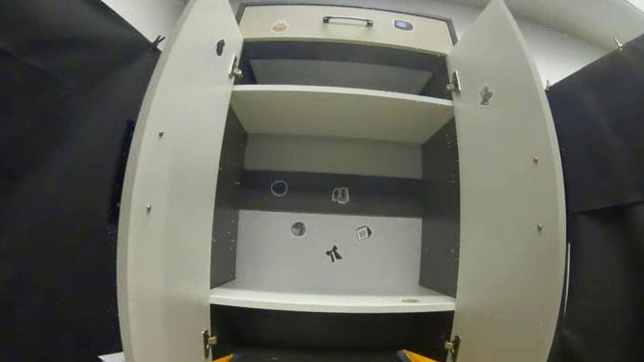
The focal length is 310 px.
The camera depth at the cabinet at column 332, row 188 is 31 inches.
The spot at column 407, row 222 sits deeper in the scene than the spot at column 480, row 323, by 15 inches.
The vector from the cabinet at column 332, row 188 to the spot at column 379, row 274 has a length of 11 inches.
Of the spot at column 235, row 135 and the spot at column 268, row 144, nearest the camera position is the spot at column 235, row 135.
The range from the camera to the spot at column 379, row 274 is 29 inches.
